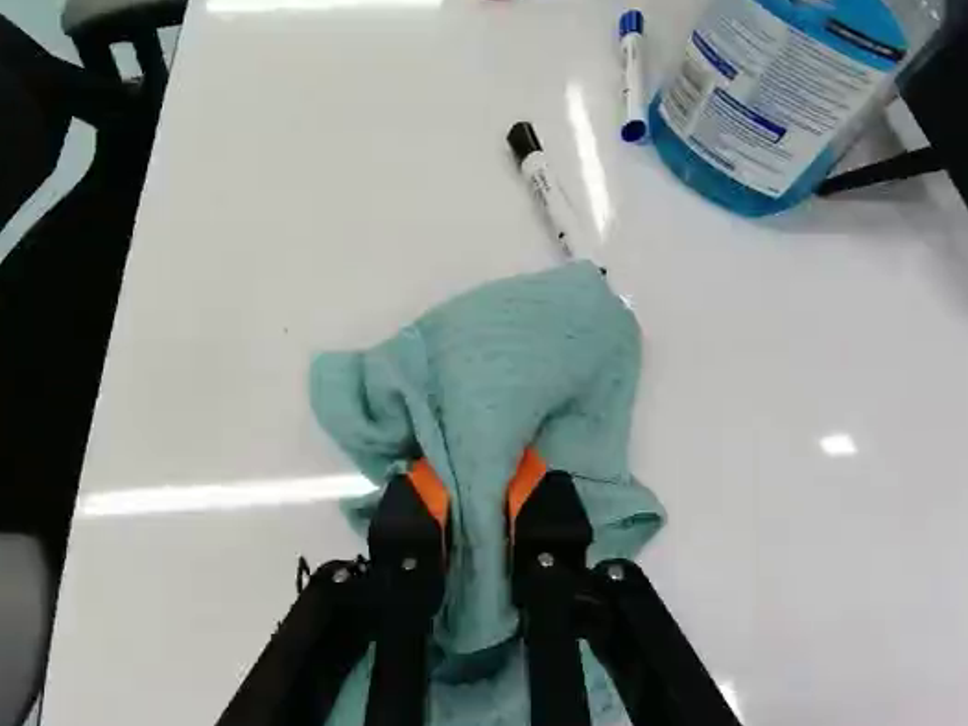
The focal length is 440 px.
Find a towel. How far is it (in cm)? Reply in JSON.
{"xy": [513, 360], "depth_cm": 14.8}
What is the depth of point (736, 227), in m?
0.269
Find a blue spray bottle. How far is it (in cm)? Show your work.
Location: (771, 83)
Edge pixels: (704, 9), (885, 99)
Apparent span = √((885 − 704)² + (99 − 9)²) = 202 px
Physical span ≈ 9.6 cm
Depth = focal length × physical span / apparent span = 440 × 9.6 / 202 = 20.9 cm
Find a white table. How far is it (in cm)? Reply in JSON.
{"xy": [294, 205], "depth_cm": 26.8}
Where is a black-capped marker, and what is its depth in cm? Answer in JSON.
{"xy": [544, 187], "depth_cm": 27.0}
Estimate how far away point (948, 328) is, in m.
0.246
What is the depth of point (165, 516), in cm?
20.1
